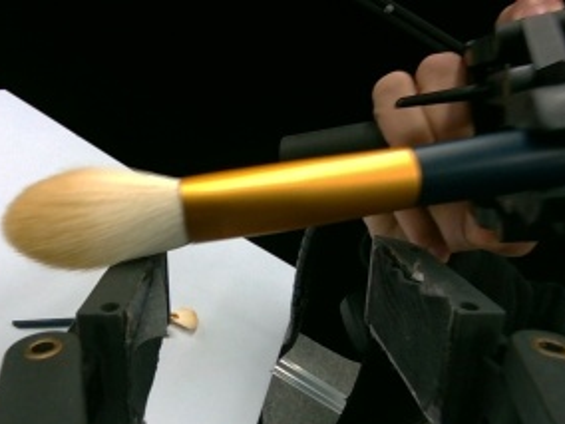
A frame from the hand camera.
How much jaw opening does the gold ferrule require, in inches?
0.5 inches
What would a ruler say the gold ferrule is, lengthwise, in inches?
1.8 inches
Tell me the distance from the viewpoint to the gold ferrule. (Unit: inches)
3.4 inches
